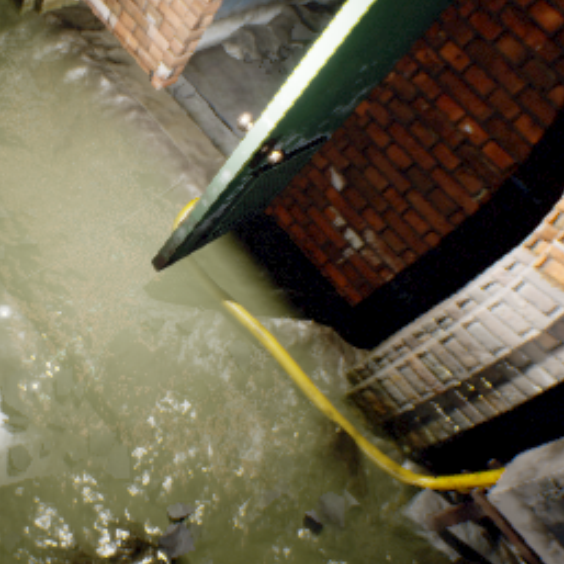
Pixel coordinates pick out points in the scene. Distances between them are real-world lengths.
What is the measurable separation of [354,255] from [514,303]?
120cm

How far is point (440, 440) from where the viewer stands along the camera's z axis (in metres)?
4.14

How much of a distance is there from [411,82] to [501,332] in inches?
51.9

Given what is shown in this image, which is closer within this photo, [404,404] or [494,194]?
[494,194]

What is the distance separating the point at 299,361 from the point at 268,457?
1.98 ft

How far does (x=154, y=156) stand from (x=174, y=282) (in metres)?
0.85

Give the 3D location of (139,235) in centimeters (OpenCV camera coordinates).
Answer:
(-91, -30, 433)

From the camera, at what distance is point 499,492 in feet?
12.3

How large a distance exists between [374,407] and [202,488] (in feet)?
3.68

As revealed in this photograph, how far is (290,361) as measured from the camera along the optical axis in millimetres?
4247

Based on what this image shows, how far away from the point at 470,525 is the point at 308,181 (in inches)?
84.8

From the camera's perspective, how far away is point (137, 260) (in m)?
4.29

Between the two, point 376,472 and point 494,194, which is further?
point 376,472

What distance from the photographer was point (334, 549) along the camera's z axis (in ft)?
13.0

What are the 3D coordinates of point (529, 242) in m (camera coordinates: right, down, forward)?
(1.03, -0.19, 3.40)

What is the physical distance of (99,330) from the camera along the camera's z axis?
3.98m

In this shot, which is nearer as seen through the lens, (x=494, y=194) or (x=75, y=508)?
(x=75, y=508)

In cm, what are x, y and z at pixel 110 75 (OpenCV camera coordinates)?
(-117, -141, 459)

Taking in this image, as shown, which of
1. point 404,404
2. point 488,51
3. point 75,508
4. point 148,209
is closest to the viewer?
point 75,508

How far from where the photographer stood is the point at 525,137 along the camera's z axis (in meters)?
3.63

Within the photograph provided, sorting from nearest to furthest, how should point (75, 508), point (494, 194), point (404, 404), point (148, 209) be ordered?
point (75, 508) → point (494, 194) → point (404, 404) → point (148, 209)

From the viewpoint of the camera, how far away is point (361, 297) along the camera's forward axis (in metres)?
4.59

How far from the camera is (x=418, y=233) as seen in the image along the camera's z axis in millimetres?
4174
